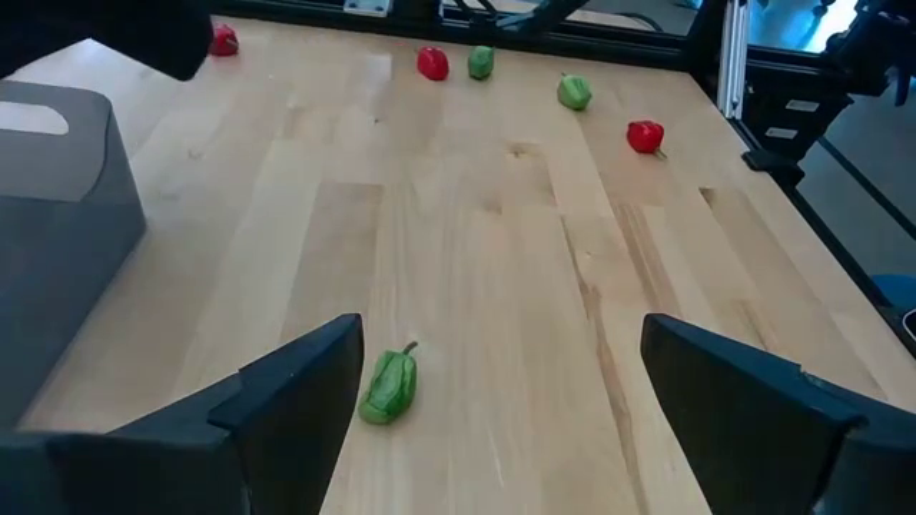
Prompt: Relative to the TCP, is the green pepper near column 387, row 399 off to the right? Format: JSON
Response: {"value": false}

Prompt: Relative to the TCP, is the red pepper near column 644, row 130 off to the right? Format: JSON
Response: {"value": true}

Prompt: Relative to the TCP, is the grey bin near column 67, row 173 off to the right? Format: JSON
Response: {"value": false}

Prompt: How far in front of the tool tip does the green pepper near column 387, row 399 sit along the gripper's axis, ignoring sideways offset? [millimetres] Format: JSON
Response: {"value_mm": 93}

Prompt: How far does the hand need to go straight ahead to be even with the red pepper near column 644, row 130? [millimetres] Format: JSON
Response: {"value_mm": 361}

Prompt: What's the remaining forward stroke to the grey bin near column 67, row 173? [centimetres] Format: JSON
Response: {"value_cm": 19.2}

